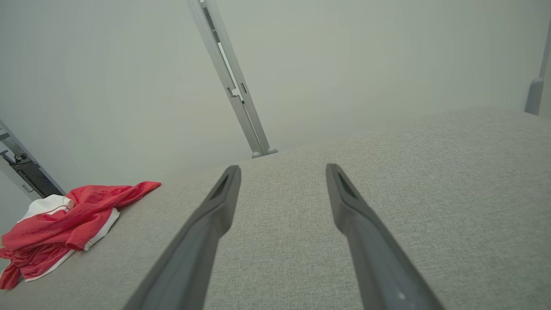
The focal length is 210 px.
the surface at x=499, y=125 depth from viewpoint (millimeters) ... 327
the surface at x=408, y=75 depth estimate (millimeters) ... 667
depth order the surface at x=91, y=168 vs the surface at x=132, y=93 - farther ... surface at x=91, y=168
farther object (the surface at x=388, y=146 | the surface at x=403, y=23) ... surface at x=403, y=23
the surface at x=351, y=283 depth estimate (millimeters) ... 195
dist the surface at x=403, y=23 to the surface at x=499, y=125 (millimeters) ... 433
Euclidean the surface at x=408, y=75–the surface at x=132, y=93 (millimeters) ... 947
